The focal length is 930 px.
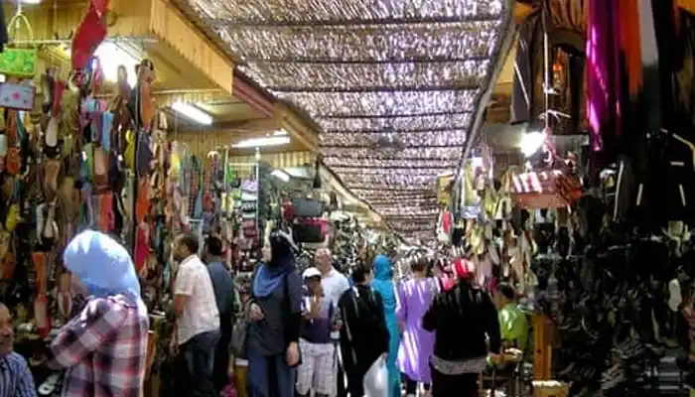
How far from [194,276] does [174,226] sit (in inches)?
29.0

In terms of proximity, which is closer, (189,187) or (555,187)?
(555,187)

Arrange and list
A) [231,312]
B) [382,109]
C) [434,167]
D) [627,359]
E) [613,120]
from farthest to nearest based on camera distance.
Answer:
[434,167], [382,109], [231,312], [627,359], [613,120]

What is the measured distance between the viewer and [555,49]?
4.84 m

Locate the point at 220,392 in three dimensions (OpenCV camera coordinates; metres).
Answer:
(-1.08, 1.65, 7.92)

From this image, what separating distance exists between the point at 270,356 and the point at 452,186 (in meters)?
9.91

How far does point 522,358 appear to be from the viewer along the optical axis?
329 inches

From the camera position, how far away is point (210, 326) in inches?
266

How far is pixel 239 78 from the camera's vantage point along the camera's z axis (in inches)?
299

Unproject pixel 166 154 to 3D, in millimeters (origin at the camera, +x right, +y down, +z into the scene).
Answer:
(-1311, -320, 6738)

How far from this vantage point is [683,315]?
4.28 metres

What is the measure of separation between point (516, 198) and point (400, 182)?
12.1 metres

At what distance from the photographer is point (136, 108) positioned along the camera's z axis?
18.9ft

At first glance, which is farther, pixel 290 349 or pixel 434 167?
pixel 434 167

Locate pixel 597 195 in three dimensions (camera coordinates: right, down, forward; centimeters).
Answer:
(138, -2, 515)

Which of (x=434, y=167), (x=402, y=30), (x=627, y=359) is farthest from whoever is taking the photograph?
(x=434, y=167)

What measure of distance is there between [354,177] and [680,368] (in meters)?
12.5

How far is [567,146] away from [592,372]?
4.69 feet

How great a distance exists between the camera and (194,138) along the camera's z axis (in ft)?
32.5

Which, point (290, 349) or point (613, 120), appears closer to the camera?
point (613, 120)

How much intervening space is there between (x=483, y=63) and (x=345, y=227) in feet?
37.1

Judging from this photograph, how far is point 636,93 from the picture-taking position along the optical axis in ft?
9.67

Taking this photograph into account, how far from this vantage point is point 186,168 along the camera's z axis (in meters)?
8.30
